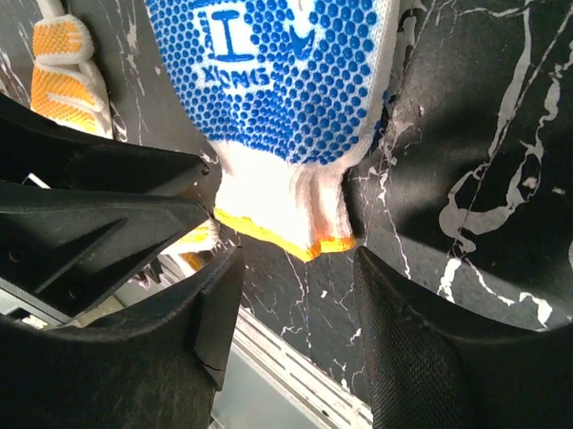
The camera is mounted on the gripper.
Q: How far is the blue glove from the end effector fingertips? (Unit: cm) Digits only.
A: 7.4
